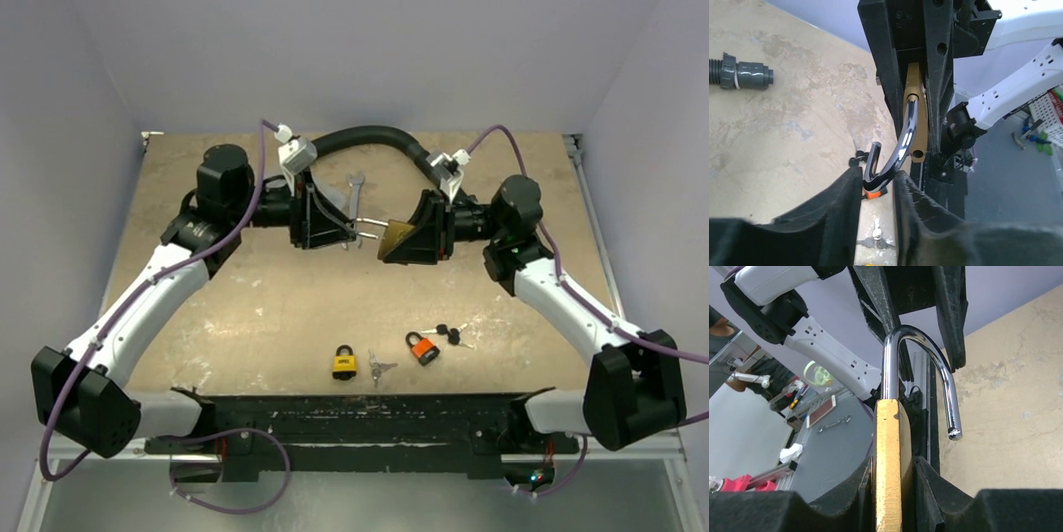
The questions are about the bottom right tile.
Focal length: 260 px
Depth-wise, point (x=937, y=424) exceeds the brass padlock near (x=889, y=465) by 49.8 centimetres.
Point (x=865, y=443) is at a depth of 71.4 centimetres.
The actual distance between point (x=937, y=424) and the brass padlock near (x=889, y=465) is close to 51.3 centimetres.
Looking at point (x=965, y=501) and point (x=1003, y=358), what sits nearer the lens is point (x=965, y=501).
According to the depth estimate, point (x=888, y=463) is 9.4 centimetres from the camera.
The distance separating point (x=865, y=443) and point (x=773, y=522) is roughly 68.9 centimetres.
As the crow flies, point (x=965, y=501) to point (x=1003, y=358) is 57.2 centimetres.
